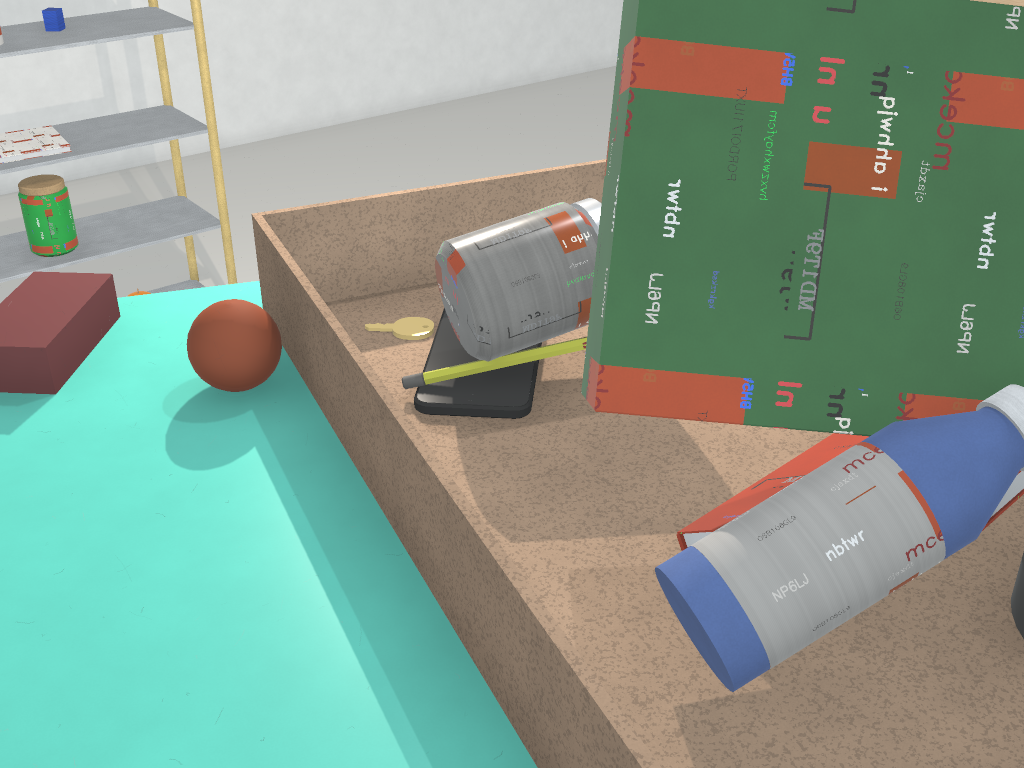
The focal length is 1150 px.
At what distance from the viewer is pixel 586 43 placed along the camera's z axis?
4012mm

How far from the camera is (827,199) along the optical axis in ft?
1.66

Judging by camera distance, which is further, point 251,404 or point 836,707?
point 251,404

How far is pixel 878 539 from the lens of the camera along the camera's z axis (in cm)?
39.7

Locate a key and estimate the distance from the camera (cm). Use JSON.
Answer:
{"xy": [406, 328], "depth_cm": 77.7}

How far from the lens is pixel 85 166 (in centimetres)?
310.6

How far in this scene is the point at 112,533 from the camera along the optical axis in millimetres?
590

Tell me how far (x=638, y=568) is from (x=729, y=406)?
9.8 cm

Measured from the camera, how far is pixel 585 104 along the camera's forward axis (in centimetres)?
371.3

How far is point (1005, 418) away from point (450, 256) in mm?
343

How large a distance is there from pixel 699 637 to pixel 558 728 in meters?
0.06

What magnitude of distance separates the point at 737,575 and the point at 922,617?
177 millimetres

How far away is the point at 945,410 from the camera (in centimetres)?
52.1

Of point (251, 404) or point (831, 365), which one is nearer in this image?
point (831, 365)

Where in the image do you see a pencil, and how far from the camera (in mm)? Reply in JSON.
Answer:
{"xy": [494, 363], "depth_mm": 693}

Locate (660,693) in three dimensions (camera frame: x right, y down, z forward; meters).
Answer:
(0.063, 0.131, 0.488)

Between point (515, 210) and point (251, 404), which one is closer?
point (251, 404)

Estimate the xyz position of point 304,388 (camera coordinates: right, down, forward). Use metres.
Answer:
(-0.129, 0.003, 0.719)

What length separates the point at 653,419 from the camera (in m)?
0.68
